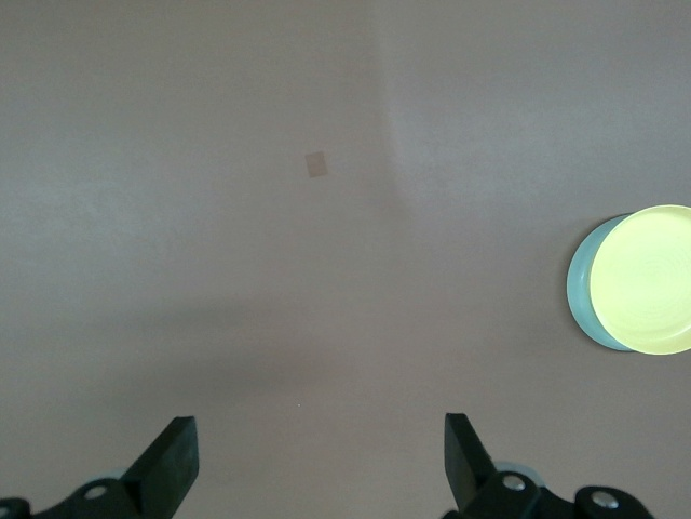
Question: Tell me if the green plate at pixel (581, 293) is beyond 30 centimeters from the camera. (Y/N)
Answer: Y

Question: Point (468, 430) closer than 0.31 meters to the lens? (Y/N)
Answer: Y

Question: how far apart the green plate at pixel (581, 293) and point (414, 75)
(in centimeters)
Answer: approx. 34.8 centimeters

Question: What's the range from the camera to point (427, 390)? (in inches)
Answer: approx. 22.1 inches

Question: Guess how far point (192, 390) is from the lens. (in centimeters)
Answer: approx. 56.5 centimeters

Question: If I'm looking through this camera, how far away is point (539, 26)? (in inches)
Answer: approx. 20.3 inches

